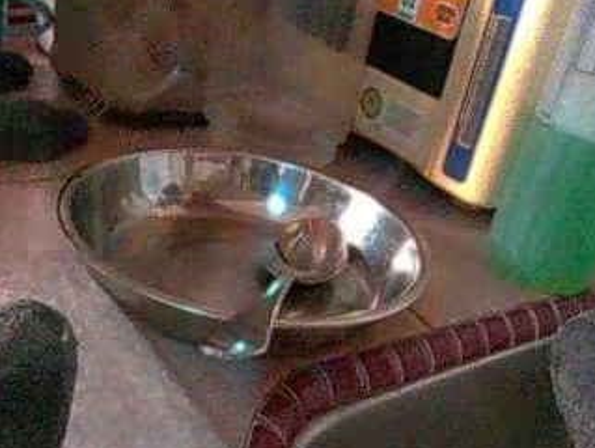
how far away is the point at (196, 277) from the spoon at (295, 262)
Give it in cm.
4.6 cm
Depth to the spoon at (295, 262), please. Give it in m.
0.341 m
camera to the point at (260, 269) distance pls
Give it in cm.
35.6 cm
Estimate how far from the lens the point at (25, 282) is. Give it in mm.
287 mm
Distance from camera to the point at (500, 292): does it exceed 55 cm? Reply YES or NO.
NO
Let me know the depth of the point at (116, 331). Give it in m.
0.265 m
